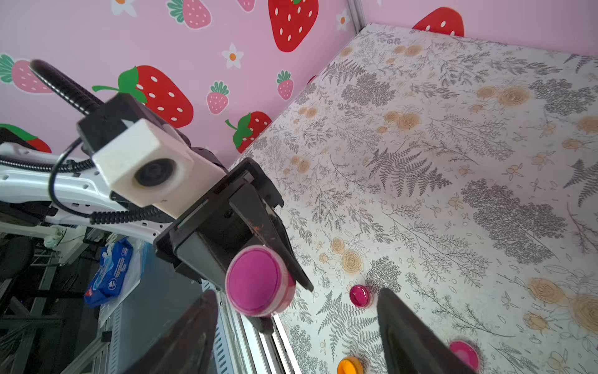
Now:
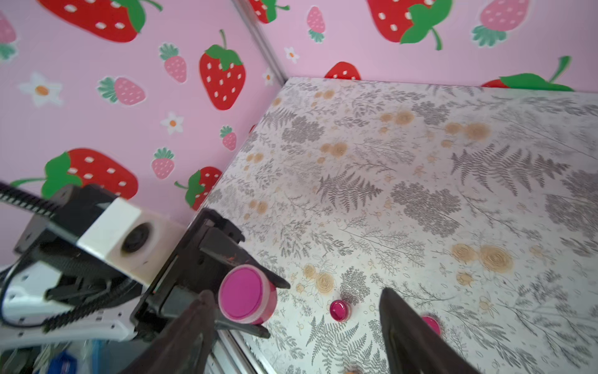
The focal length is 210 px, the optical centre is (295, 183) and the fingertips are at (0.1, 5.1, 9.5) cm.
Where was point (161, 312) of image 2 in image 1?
[177, 253]
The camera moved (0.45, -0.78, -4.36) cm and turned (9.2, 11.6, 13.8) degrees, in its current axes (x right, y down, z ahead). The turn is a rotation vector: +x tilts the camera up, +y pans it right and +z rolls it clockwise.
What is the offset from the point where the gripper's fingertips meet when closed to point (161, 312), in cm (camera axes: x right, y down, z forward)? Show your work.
In image 1: (177, 253)
Lens distortion: small
Without the rotation = (177, 253) rotated by (-9.2, -11.6, -13.8) degrees = (130, 347)
Parallax in y = 347 - 312 = 35 px
Pixels from centre = 347 - 183 = 164 px
Depth = (focal length * move down - pixels from centre * move ahead) / parallax = (210 * (-0.78) - 164 * (-4.36)) / 35 = (-163.8 - (-715.04)) / 35 = 551.24 / 35 = 15.7 cm
Right of the camera ≈ -10.0 cm
Down from the camera ≈ 9.0 cm
From the fingertips = (right, down, depth) - fingertips = (-10.0, 9.0, 15.7) - (0.1, 5.1, 9.5) = (-10.1, 3.9, 6.2) cm
If I closed now, would that point be between the fingertips? no
